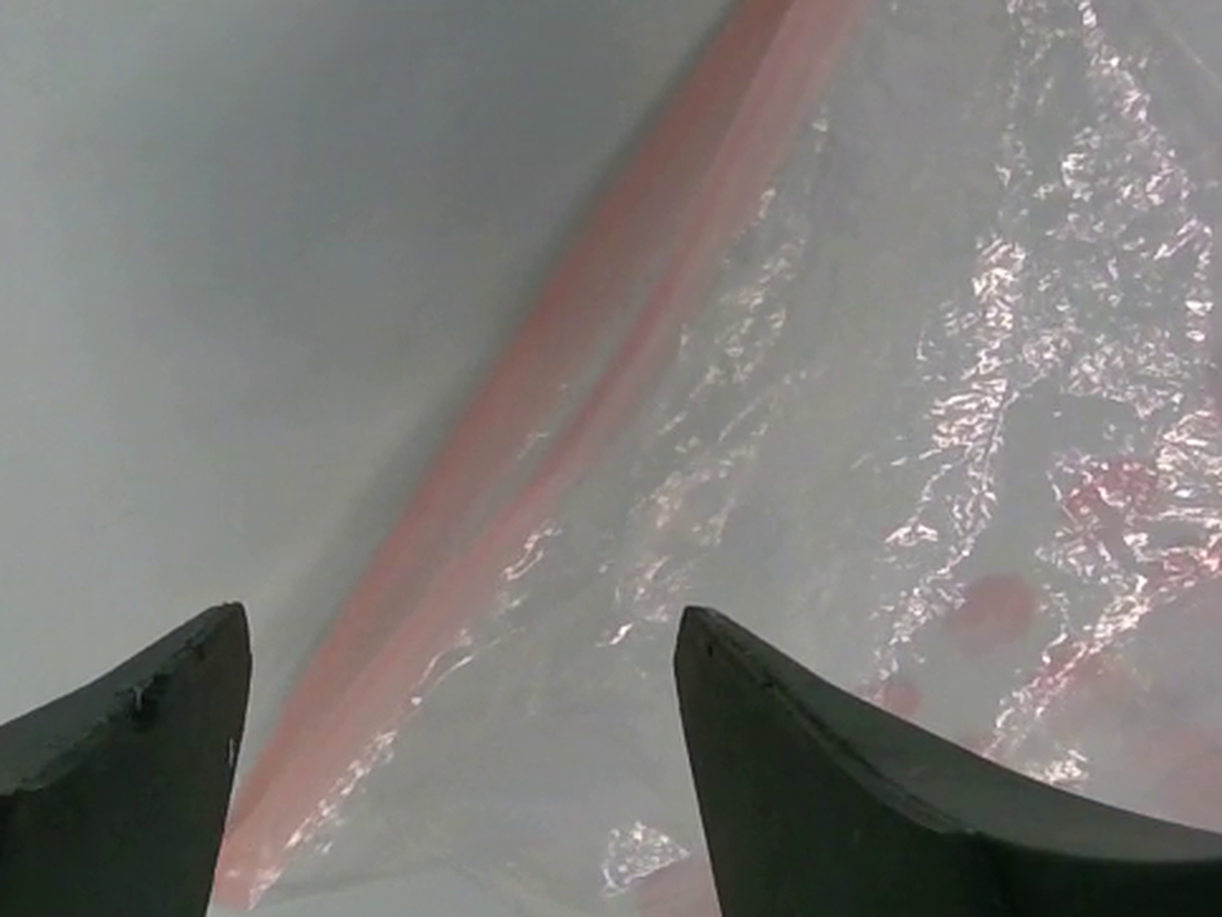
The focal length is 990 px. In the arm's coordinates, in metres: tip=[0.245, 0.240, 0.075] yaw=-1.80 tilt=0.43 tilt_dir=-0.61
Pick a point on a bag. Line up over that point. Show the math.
Bag: pixel (912, 481)
Spot straight below the gripper: (408, 444)
Offset right in the image ~ 0.119 m
Offset up in the image ~ -0.018 m
Image right, in the arm's axes = (cos(yaw), sin(yaw)) = (cos(-1.80), sin(-1.80)) = (-0.227, -0.974)
Image up, in the arm's axes = (-sin(yaw), cos(yaw)) = (0.974, -0.227)
Move = offset right * image right + offset up * image up = 0.119 * (-0.227, -0.974) + (-0.018) * (0.974, -0.227) = (-0.045, -0.112) m
Goal = tip + move = (0.245, 0.240) + (-0.045, -0.112) = (0.200, 0.128) m
Distance to move = sqrt((-0.045)**2 + (-0.112)**2) = 0.121 m
Lined up before the move (within 0.02 m)? 0.121 >= 0.02, so no
